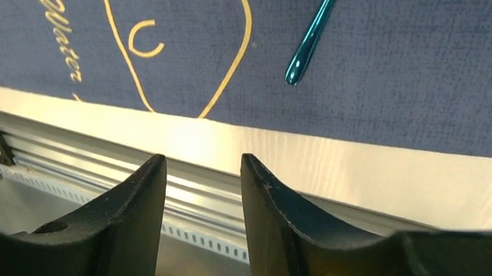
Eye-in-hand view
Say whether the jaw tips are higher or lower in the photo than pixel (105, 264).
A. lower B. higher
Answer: B. higher
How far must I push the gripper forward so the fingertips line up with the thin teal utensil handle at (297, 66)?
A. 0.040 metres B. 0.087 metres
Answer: B. 0.087 metres
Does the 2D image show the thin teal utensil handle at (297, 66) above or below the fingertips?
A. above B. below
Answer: A. above
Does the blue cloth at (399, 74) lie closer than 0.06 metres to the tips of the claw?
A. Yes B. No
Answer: B. No
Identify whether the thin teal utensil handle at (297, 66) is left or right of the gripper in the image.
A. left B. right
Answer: B. right
